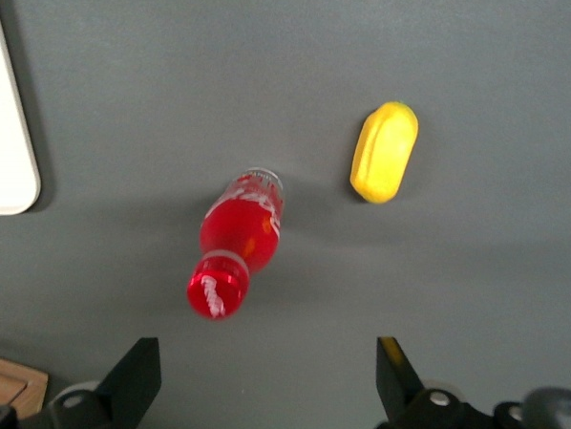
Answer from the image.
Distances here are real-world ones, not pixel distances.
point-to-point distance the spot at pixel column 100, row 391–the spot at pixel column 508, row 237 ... 36.3 cm
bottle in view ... yes
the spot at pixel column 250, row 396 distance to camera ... 41.6 cm
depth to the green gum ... green gum not visible
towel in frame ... no
